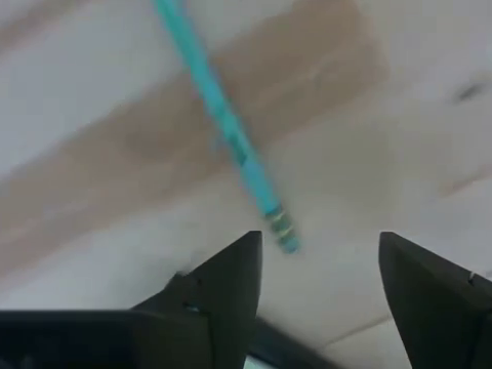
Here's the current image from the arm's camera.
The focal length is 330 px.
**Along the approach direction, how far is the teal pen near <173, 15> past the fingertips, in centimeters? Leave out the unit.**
3.7

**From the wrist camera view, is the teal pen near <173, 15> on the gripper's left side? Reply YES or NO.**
YES

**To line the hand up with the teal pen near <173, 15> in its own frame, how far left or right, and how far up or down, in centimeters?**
left: 5.2; up: 7.1

